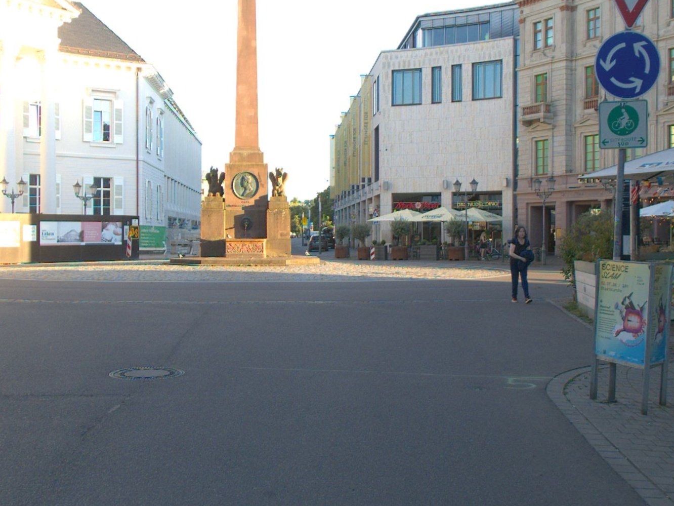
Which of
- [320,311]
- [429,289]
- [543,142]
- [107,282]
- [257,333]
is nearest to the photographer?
[257,333]

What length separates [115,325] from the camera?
505 inches

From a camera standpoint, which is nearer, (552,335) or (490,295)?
(552,335)

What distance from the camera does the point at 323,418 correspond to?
257 inches

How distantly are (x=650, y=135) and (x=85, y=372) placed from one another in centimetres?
598

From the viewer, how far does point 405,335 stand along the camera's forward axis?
1225 cm

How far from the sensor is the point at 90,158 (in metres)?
56.4

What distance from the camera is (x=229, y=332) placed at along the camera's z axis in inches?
477

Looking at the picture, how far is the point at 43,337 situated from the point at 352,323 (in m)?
4.99

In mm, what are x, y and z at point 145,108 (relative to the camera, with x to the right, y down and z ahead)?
(-14205, -10212, 59977)

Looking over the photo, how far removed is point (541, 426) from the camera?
6628mm

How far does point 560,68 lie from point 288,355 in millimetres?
45905

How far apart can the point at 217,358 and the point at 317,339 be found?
2367mm

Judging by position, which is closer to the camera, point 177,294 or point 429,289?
point 177,294

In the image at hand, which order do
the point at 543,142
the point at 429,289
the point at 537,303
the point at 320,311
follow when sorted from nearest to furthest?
1. the point at 320,311
2. the point at 537,303
3. the point at 429,289
4. the point at 543,142

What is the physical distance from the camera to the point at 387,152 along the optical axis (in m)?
59.5

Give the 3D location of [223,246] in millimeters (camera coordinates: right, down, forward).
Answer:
(-4513, -222, 32277)

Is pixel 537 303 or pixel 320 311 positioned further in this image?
pixel 537 303

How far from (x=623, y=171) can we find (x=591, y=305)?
2.45m

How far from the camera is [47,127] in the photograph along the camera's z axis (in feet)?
164

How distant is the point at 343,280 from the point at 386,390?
15.9 metres

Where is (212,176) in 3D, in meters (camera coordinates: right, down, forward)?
(-5.11, -3.01, 33.22)

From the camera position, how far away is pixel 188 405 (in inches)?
273
